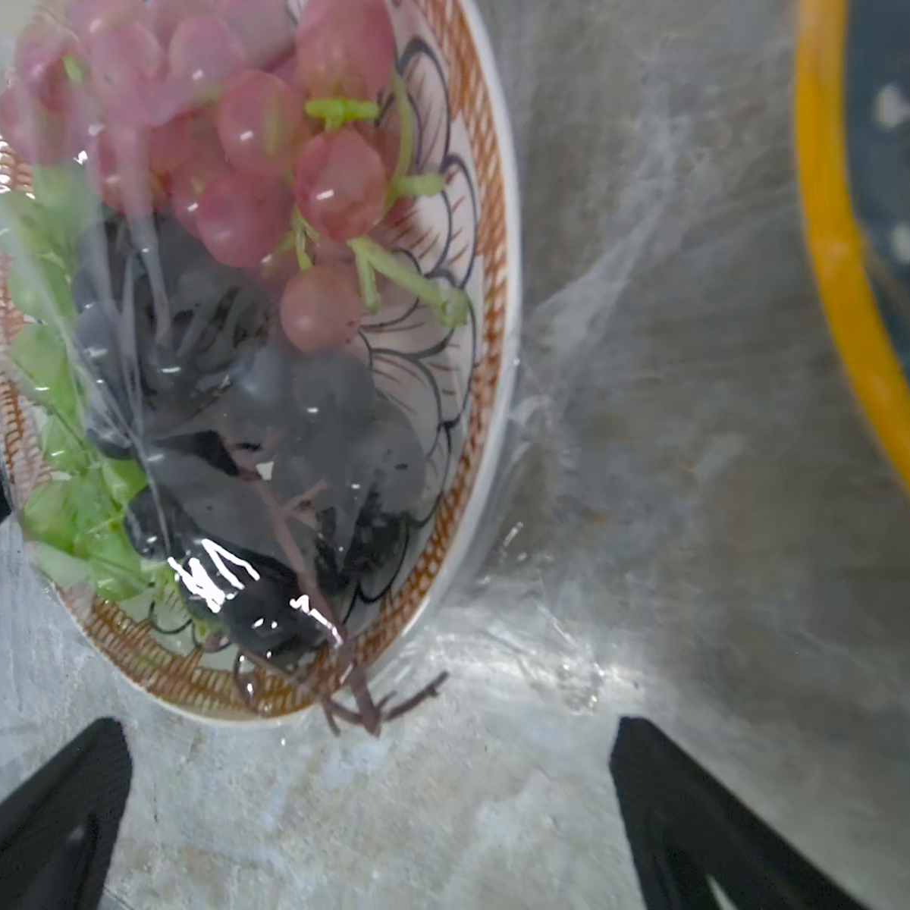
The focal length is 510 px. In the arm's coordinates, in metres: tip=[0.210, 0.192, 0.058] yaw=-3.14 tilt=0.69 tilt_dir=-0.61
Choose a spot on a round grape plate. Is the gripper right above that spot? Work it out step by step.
Round grape plate: pixel (186, 674)
Going straight down, the gripper lands at: (488, 645)
Offset right in the image ~ -0.079 m
Offset up in the image ~ -0.015 m
Image right, in the arm's axes = (cos(yaw), sin(yaw)) = (cos(-3.14), sin(-3.14)) = (-1.000, -0.002)
Image up, in the arm's axes = (-sin(yaw), cos(yaw)) = (0.002, -1.000)
Move = offset right * image right + offset up * image up = -0.079 * (-1.000, -0.002) + (-0.015) * (0.002, -1.000) = (0.079, 0.015) m
New position = tip + move = (0.210, 0.192) + (0.079, 0.015) = (0.289, 0.207) m
Distance to move = sqrt(0.079**2 + 0.015**2) = 0.080 m
Lined up (within 0.02 m)? 0.080 >= 0.02, so no
